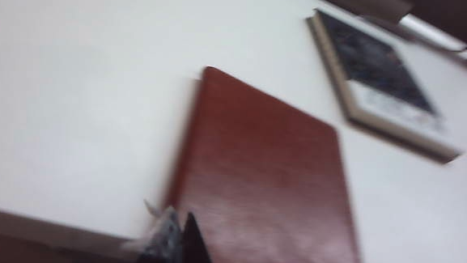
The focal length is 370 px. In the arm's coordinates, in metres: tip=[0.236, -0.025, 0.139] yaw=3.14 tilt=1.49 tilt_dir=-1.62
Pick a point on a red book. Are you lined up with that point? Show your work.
Red book: at (269, 184)
Going straight down, the gripper lands: below the picture
Offset right in the picture: about 0.099 m
Offset up in the picture: about 0.121 m
Picture right, in the arm's axes = (cos(yaw), sin(yaw)) = (cos(3.14), sin(3.14)) = (-1.000, 0.002)
Picture up, in the arm's axes = (-sin(yaw), cos(yaw)) = (-0.002, -1.000)
Move = offset right * picture right + offset up * picture up = 0.099 * (-1.000, 0.002) + 0.121 * (-0.002, -1.000) = (-0.099, -0.121) m
Goal = tip + move = (0.236, -0.025) + (-0.099, -0.121) = (0.137, -0.146) m
Length of the move = sqrt((-0.099)^2 + (-0.121)^2) = 0.156 m
Lined up (within 0.02 m)? 0.156 >= 0.02, so no
